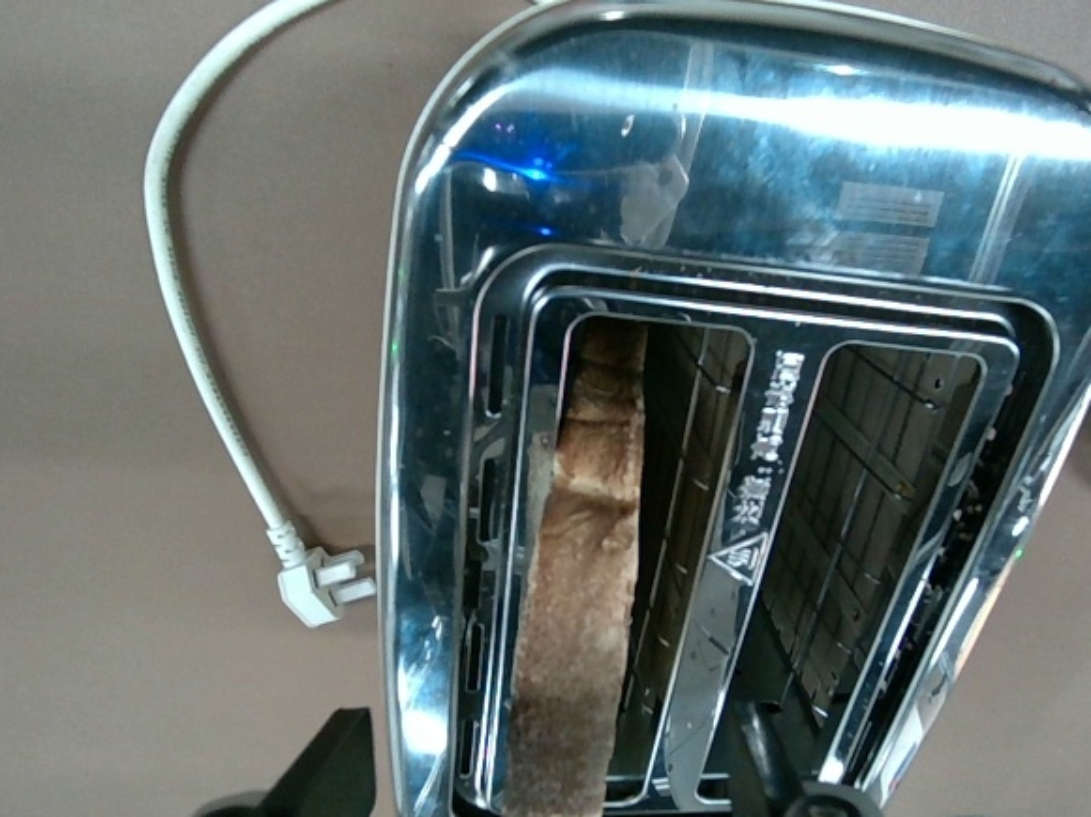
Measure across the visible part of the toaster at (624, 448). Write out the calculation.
Physical size ≈ 15.1 cm
Opposite edges: (381, 438), (1060, 467)
Size in the image = sqrt((1060 - 381)^2 + (467 - 438)^2) = 680 px
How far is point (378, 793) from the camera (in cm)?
44.4
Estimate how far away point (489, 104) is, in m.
0.12
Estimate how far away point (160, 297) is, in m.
0.30
